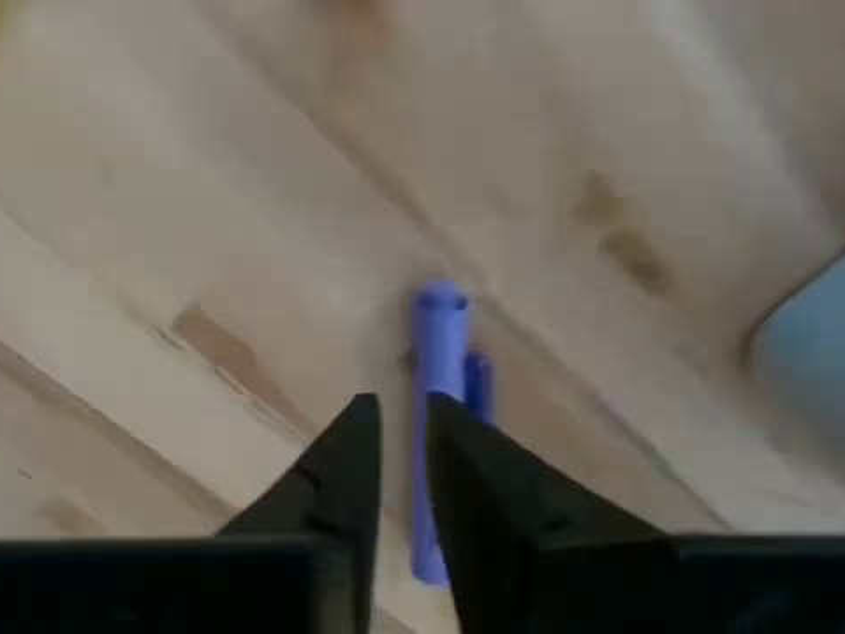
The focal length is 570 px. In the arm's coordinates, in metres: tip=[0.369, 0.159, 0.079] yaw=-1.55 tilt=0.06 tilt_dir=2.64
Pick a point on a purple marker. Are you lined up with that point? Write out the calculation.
Purple marker: pixel (440, 316)
Going straight down, the gripper lands at: (393, 270)
Gap right in the image ≈ 0.015 m
Gap up in the image ≈ -0.009 m
Image right, in the arm's axes = (cos(yaw), sin(yaw)) = (cos(-1.55), sin(-1.55)) = (0.021, -1.000)
Image up, in the arm's axes = (-sin(yaw), cos(yaw)) = (1.000, 0.021)
Move = gap right × image right + gap up × image up = 0.015 × (0.021, -1.000) + (-0.009) × (1.000, 0.021) = (-0.009, -0.015) m
New position = tip + move = (0.369, 0.159) + (-0.009, -0.015) = (0.360, 0.144) m
Distance to move = √((-0.009)² + (-0.015)²) = 0.017 m
Lined up (within 0.02 m)? 0.017 < 0.02, so yes
